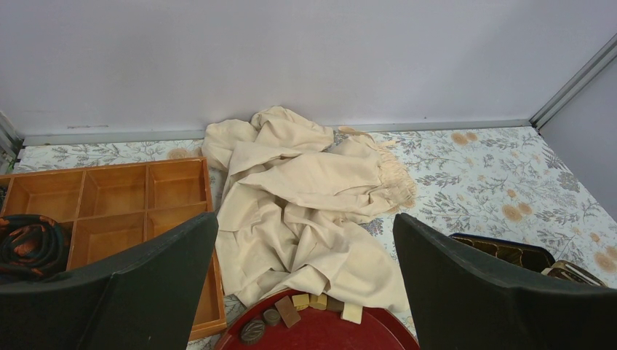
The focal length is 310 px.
**Looking at this image, if the gripper moves 36 cm forward, will the fingertips stop short of the wooden tray seen at (116, 204)? Write 1 for yes and 0 for no.**
0

**In the photo, compared with the red plate seen at (322, 332), is the cloth seen at (303, 192) down or up?**
Up

**Considering only the vertical axis of the image, is the wooden tray seen at (116, 204) down or up from the red plate seen at (322, 332)?**
Up

**Seen from the wrist camera, is moving the wooden tray seen at (116, 204) toward the red plate seen at (322, 332) a move to the right or to the left?**
Right

**In the wrist camera image, does the wooden tray seen at (116, 204) need to be moved right or left to be at the cloth seen at (303, 192)?**
Right

**With a forward move of 40 cm, do the fingertips end up beyond where they'd be level with the cloth seen at (303, 192)? Write 1 for yes and 0 for no.**
1

